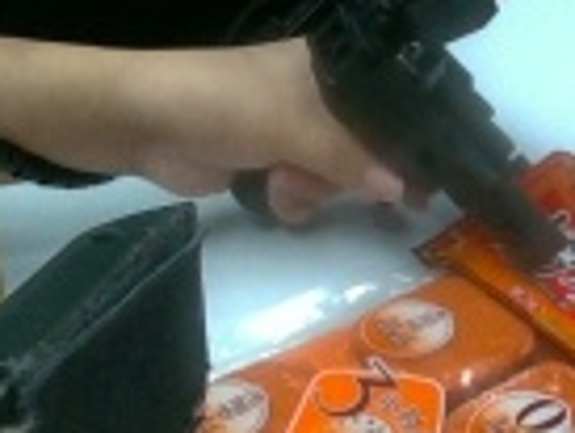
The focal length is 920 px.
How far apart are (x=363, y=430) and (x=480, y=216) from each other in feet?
0.379

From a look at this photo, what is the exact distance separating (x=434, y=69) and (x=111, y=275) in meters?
0.302

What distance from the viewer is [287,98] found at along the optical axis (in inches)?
15.65

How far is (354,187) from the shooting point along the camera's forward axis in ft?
1.339

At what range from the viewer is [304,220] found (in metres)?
0.454

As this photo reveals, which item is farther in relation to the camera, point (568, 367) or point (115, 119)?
point (115, 119)

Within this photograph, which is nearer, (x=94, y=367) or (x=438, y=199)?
(x=94, y=367)

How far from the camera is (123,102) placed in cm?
40.3

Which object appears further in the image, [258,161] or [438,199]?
[438,199]

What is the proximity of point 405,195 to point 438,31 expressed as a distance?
0.078 m

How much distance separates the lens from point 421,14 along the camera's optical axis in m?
0.358

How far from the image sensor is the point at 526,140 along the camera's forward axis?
499 mm

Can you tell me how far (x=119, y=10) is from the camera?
1320 mm

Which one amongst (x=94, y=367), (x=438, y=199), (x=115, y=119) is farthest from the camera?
(x=438, y=199)

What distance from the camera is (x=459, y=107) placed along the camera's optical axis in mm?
376

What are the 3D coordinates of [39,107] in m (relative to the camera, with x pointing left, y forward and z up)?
(0.099, 0.400, 0.045)

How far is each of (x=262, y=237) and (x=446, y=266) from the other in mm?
100

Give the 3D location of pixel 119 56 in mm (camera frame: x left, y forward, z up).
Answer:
(70, 412, 69)

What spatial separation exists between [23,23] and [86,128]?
950 mm

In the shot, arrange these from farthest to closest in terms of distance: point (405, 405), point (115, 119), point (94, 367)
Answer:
point (115, 119)
point (405, 405)
point (94, 367)

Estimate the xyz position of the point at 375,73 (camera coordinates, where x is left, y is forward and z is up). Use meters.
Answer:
(-0.036, 0.360, 0.056)

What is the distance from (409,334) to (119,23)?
106.7 centimetres

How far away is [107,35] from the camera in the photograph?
133.3cm
